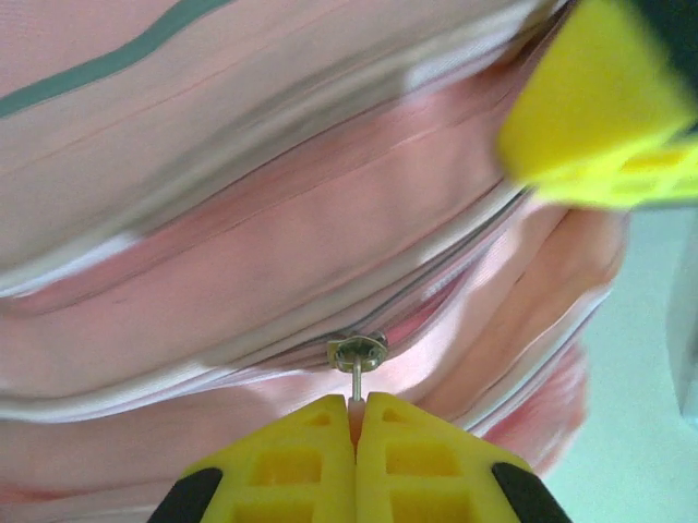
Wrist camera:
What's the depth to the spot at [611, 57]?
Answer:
8.1 cm
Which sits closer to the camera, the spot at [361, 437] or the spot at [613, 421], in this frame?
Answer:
the spot at [361, 437]
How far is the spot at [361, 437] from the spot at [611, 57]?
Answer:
8.5 cm
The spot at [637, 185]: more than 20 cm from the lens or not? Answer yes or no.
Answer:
no
